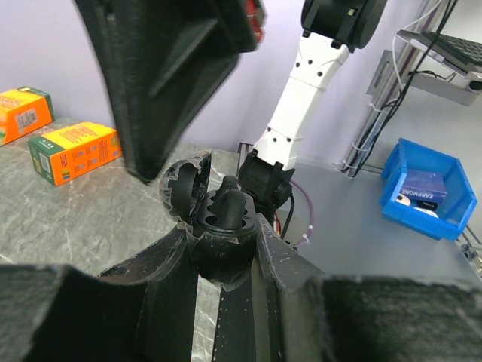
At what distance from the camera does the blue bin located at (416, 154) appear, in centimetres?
Approx. 76.0 cm
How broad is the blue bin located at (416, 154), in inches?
Approx. 9.0 in
